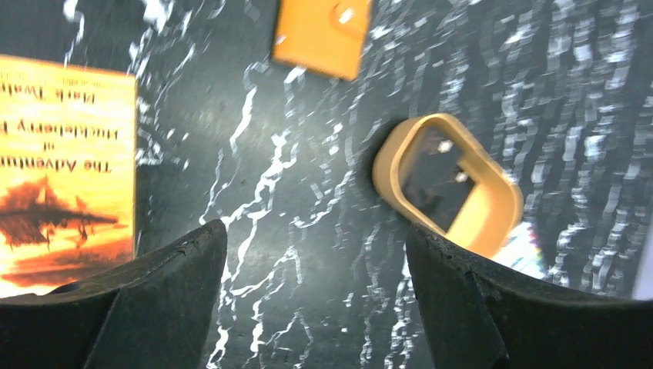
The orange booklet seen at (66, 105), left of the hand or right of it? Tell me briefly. Left, that's it.
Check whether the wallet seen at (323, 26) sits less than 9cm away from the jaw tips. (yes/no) No.
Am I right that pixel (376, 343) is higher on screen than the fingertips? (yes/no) No.
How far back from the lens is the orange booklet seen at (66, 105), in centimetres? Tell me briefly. Maybe 22.9cm.
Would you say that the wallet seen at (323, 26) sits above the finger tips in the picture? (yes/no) Yes.
